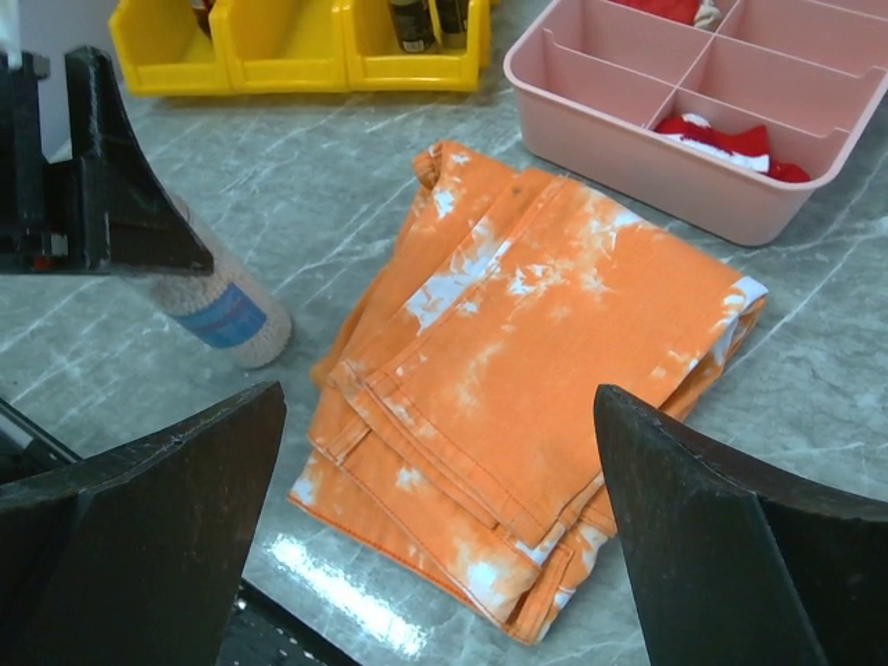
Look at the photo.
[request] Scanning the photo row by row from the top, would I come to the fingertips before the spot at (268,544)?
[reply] yep
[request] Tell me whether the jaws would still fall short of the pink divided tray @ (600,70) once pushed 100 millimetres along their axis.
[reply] yep
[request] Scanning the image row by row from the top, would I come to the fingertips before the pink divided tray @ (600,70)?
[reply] nope
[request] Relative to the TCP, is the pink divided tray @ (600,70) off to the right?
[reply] yep
